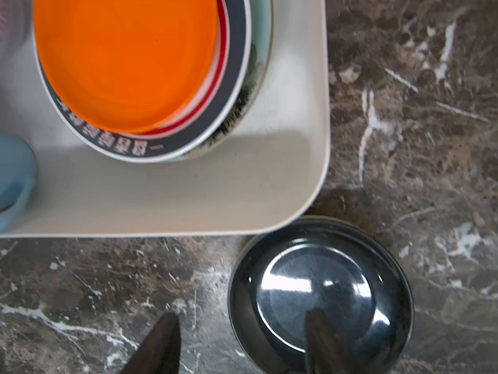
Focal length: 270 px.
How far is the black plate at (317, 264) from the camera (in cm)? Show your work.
Real span ≈ 15.1 cm
Opposite edges: (229, 317), (408, 285)
Span in the image = √((408 - 229)² + (317 - 285)²) = 182 px
Distance = focal length · real span / span in the image = 270 · 15.1 / 182 = 22.4 cm
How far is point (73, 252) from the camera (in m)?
0.289
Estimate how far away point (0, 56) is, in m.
0.228
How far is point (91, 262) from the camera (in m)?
0.287
